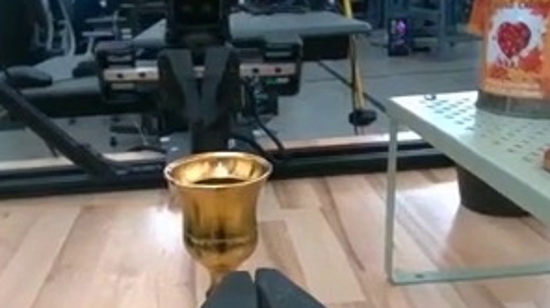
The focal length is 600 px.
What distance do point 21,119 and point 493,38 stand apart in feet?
1.82

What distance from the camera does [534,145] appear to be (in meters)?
0.34

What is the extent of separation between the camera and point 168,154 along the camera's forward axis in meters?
0.80

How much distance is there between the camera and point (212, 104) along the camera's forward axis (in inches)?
19.50

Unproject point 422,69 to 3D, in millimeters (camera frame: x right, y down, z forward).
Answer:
(1272, -733, 5588)

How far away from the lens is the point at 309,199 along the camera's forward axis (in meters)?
0.70

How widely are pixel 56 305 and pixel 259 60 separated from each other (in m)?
0.28

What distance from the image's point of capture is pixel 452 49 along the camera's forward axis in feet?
20.00

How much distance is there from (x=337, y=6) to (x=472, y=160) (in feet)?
4.05

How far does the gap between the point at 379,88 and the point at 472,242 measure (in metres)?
4.53

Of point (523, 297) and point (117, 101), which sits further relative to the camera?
point (117, 101)

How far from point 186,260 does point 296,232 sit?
118mm

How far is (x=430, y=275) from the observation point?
1.686 ft

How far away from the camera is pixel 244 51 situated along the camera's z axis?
0.55 meters

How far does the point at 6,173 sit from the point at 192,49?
38.9 centimetres

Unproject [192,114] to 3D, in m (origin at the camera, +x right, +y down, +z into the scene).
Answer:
(-0.068, -0.032, 0.486)

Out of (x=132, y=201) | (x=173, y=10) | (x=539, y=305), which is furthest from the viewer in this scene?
(x=132, y=201)

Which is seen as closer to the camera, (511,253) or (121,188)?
(511,253)

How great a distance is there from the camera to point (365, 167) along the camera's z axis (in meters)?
0.79

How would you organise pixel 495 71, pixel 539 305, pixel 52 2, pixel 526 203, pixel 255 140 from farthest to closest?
1. pixel 52 2
2. pixel 255 140
3. pixel 539 305
4. pixel 495 71
5. pixel 526 203

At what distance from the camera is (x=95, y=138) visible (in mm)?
1105

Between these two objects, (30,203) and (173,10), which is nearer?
(173,10)

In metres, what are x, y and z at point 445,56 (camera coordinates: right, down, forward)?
(1.560, -0.901, 5.973)
